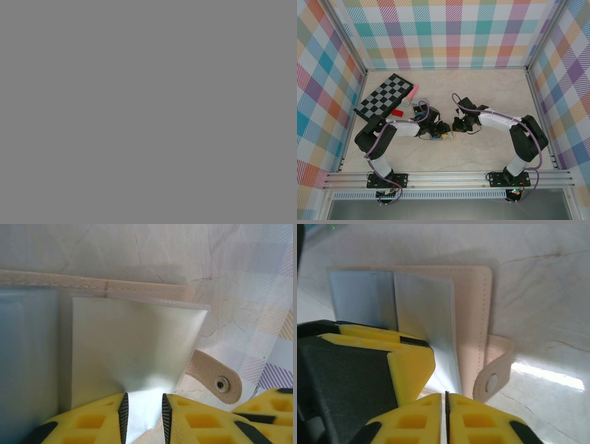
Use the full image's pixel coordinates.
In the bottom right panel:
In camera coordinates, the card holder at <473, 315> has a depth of 11.8 cm.
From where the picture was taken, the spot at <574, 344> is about 9.6 cm away.
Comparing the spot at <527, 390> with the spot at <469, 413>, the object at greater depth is the spot at <527, 390>.
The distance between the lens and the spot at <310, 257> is 18.3 cm.
